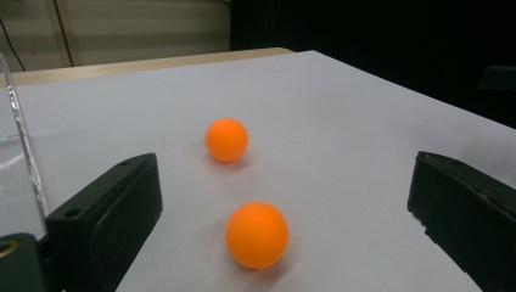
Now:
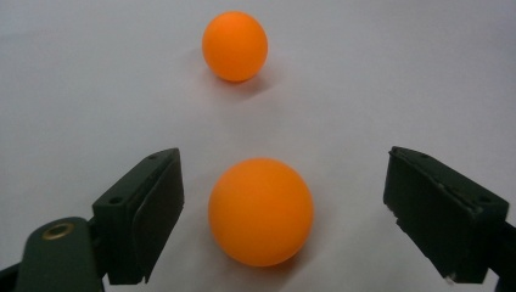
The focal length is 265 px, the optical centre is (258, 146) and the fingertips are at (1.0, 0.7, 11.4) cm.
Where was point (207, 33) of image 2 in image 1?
[209, 130]
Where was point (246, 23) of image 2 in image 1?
[235, 124]
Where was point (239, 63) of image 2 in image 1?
[230, 149]
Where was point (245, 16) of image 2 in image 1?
[234, 121]
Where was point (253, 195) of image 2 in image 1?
[254, 219]
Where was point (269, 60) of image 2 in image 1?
[250, 148]
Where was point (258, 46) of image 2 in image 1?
[242, 138]
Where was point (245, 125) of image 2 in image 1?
[236, 190]
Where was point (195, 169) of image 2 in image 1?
[204, 219]
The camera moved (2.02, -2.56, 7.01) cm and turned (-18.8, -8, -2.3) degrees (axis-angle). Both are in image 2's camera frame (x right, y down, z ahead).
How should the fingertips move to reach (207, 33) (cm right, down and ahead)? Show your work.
In image 1: (209, 130)
Lens distortion: small
With the camera's turn undone = (209, 130) rotated by (18.8, 8, 2.3) degrees = (247, 37)
Parallax in x = 247 - 207 = 40 px
Pixels from centre = 247 - 258 = -11 px
Depth = (focal length · move right - pixels from centre · move ahead) / parallax = (265 · 2.02 - (-11) · 7.01) / 40 = (535.3 - (-77.11)) / 40 = 612.41 / 40 = 15.3 cm
Right of the camera = (x - centre x) · depth / focal length = (207 - 258) · 15.3 / 265 = -2.9 cm
Down from the camera = (y - centre y) · depth / focal length = (33 - 146) · 15.3 / 265 = -6.5 cm
From the fingertips = (right, down, depth) - fingertips = (-2.9, -6.5, 15.3) - (1.0, 0.7, 11.4) = (-3.9, -7.2, 3.9) cm
Is that point where the fingertips would close? no
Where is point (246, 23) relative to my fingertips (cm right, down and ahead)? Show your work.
In image 1: (235, 124)
Lens distortion: small
With the camera's turn undone = (235, 124) rotated by (18.8, 8, 2.3) degrees = (275, 30)
Parallax in x = 275 - 246 = 29 px
Pixels from centre = 275 - 258 = 17 px
Depth = (focal length · move right - pixels from centre · move ahead) / parallax = (265 · 2.02 - 17 · 7.01) / 29 = (535.3 - 119.17) / 29 = 416.13 / 29 = 14.3 cm
Right of the camera = (x - centre x) · depth / focal length = (246 - 258) · 14.3 / 265 = -0.6 cm
Down from the camera = (y - centre y) · depth / focal length = (23 - 146) · 14.3 / 265 = -6.6 cm
From the fingertips = (right, down, depth) - fingertips = (-0.6, -6.6, 14.3) - (1.0, 0.7, 11.4) = (-1.6, -7.3, 2.9) cm
Is that point where the fingertips would close? no
